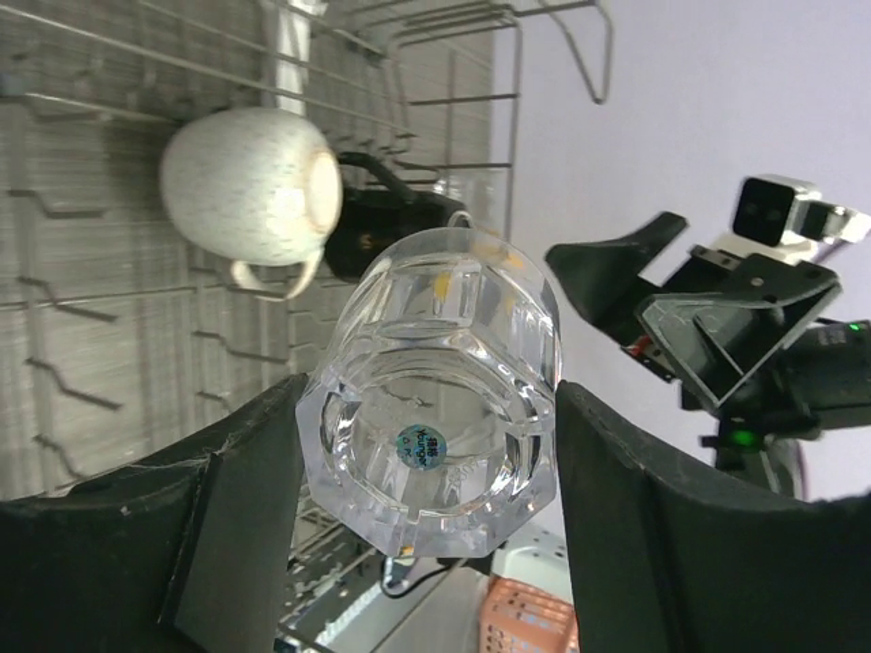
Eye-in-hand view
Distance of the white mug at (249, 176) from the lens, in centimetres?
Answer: 29.1
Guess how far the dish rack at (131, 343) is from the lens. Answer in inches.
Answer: 14.3
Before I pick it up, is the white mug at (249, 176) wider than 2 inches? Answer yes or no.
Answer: yes
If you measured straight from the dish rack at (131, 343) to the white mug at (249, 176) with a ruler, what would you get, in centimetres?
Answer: 16.0
